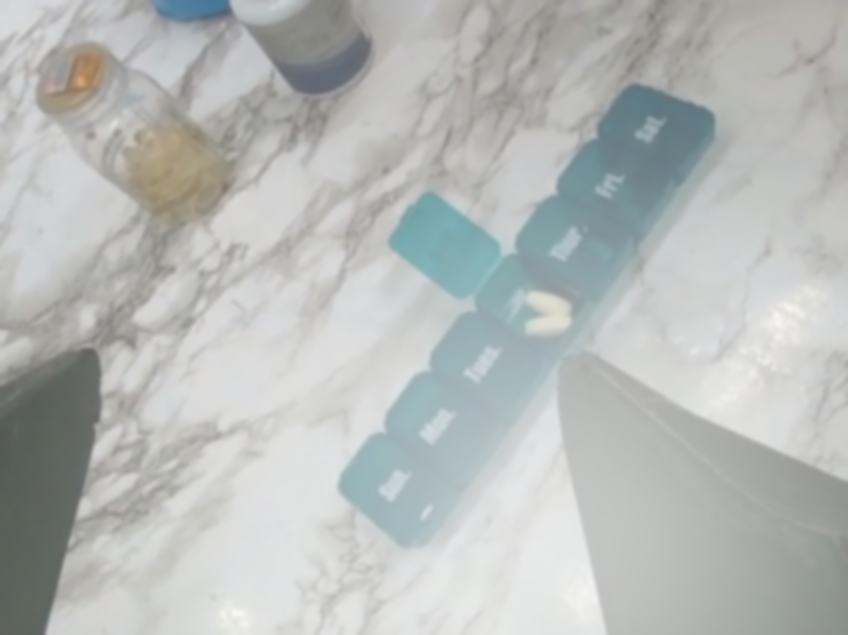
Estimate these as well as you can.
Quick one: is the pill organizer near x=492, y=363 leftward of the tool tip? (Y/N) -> N
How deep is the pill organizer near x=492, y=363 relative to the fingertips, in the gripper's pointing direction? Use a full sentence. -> The remaining forward travel before the fingers are even with the pill organizer near x=492, y=363 is 85 mm.
